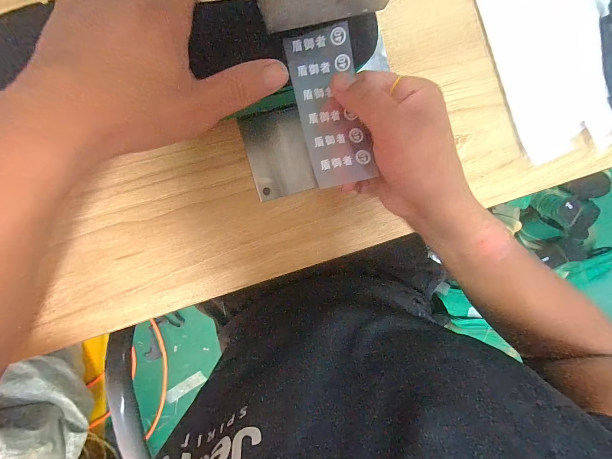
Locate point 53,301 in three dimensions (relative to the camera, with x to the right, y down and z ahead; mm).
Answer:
(-211, 60, 232)

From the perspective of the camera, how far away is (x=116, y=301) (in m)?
0.239

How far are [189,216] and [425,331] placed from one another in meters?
0.258

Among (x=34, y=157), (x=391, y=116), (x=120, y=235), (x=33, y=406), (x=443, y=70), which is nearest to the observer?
(x=34, y=157)

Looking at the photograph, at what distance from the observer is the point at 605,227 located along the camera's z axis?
113.2cm

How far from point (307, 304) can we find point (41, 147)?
1.003ft

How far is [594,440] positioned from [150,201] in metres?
0.365

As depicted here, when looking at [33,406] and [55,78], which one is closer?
[55,78]

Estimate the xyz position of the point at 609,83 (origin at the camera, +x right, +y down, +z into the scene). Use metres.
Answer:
(0.289, -0.139, 0.266)

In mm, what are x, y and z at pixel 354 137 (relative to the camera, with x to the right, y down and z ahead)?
(34, -64, 196)

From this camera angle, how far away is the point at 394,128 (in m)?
0.173

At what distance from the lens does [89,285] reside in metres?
0.237

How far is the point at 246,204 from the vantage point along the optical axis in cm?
24.8

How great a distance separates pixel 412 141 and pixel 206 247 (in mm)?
183

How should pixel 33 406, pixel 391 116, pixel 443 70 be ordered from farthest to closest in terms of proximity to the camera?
pixel 33 406 > pixel 443 70 > pixel 391 116

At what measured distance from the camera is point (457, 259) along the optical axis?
0.751ft

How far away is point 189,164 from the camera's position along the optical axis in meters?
0.242

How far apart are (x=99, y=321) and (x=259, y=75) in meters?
0.238

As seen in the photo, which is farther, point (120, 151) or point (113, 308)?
point (113, 308)

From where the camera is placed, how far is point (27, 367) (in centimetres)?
75.9

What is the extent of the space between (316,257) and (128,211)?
0.547ft

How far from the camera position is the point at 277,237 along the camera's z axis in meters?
0.253

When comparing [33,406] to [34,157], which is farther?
[33,406]
